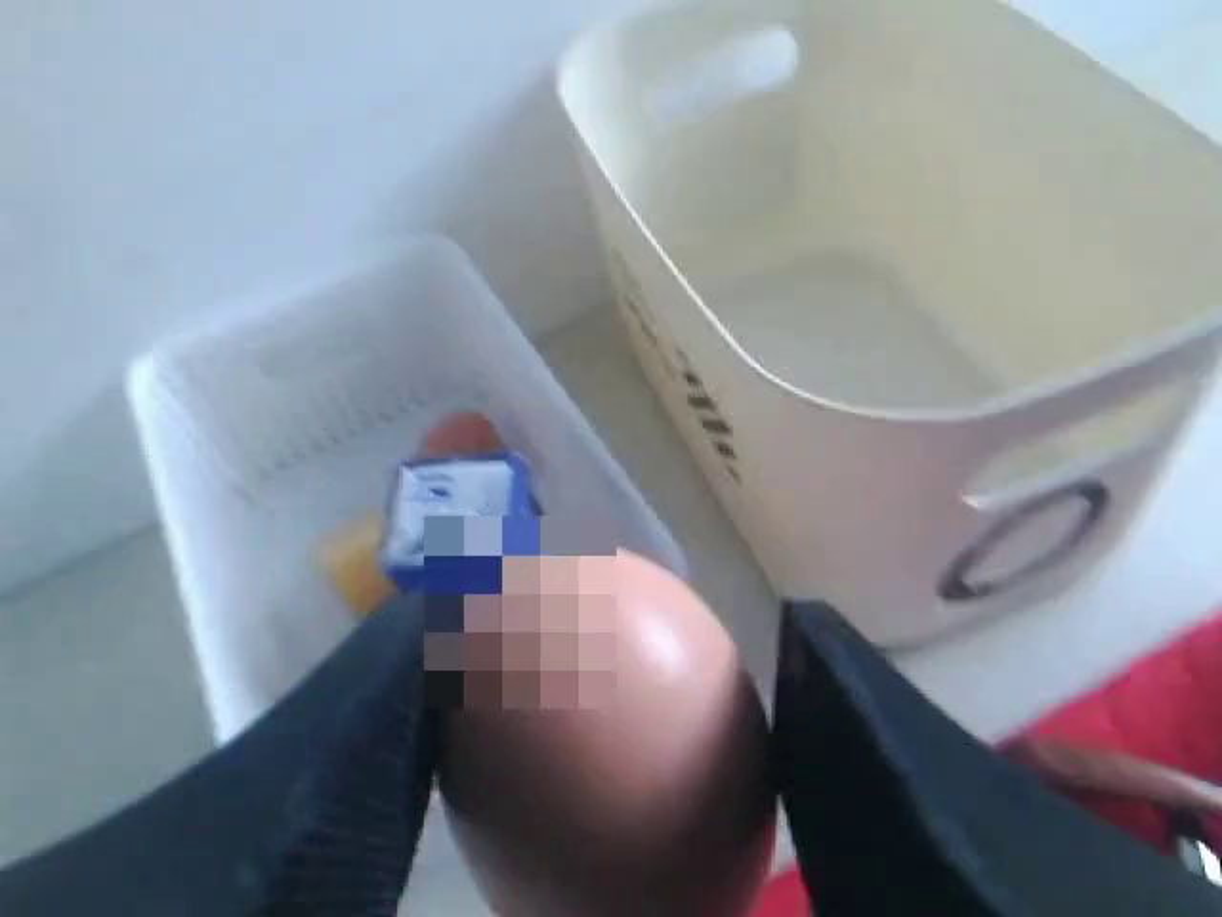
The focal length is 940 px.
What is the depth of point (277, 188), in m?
0.372
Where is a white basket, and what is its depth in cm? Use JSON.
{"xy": [913, 247], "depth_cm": 47.1}
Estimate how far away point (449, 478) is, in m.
0.305
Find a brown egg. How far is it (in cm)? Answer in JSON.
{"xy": [608, 791], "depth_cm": 9.6}
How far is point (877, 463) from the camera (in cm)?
26.5
